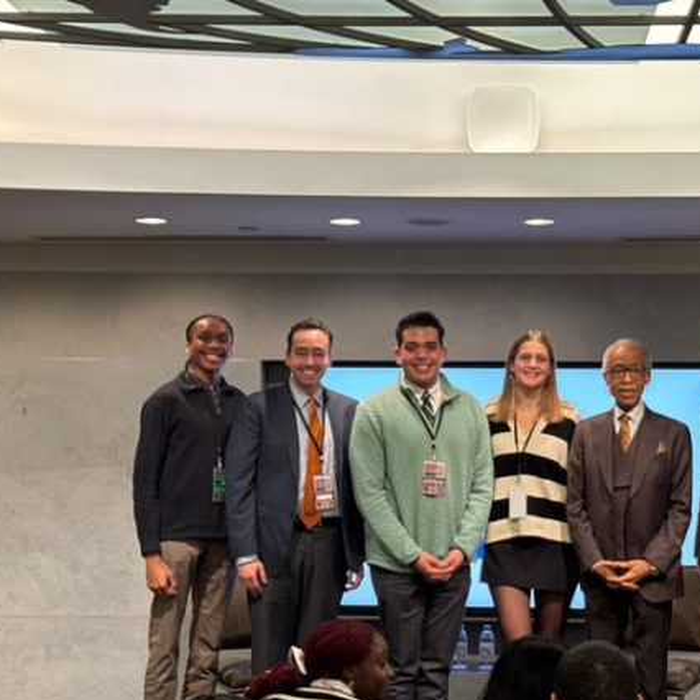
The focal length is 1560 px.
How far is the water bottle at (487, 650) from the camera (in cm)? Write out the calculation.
Edges: (487, 624), (487, 670)
Physical span ≈ 23.8 cm
Apparent span = 670 - 624 = 46 px
Depth = focal length * physical span / apparent span = 1560 * 23.8 / 46 = 807.1 cm
